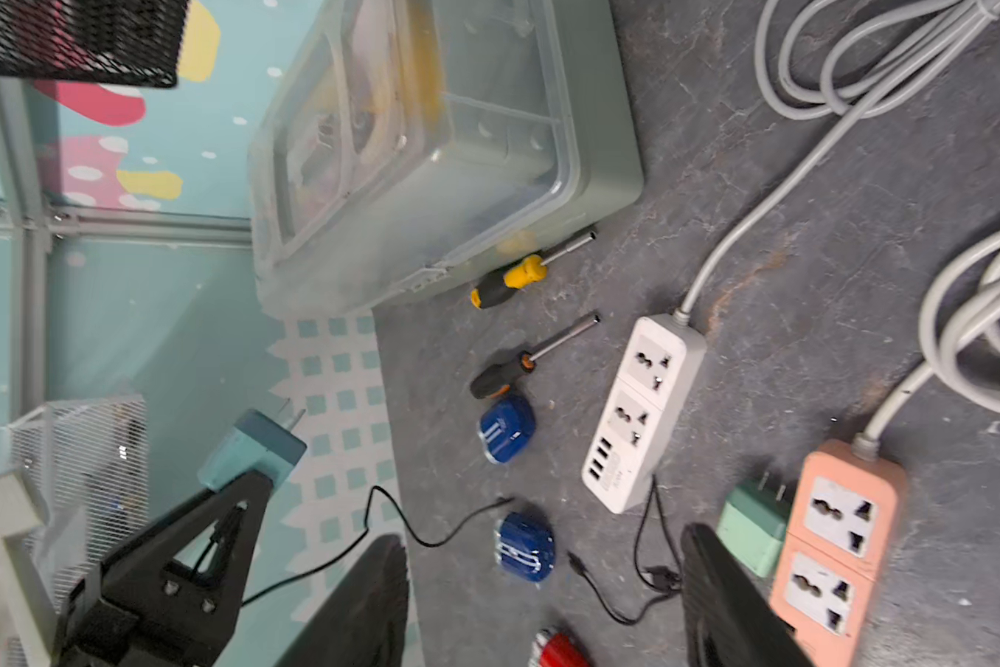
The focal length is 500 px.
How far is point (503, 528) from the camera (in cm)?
53.4
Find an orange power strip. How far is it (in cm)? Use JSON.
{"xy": [847, 506], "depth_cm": 29.3}
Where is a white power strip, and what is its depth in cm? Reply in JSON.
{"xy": [665, 350], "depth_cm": 38.6}
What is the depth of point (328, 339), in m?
0.862
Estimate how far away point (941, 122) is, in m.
0.284
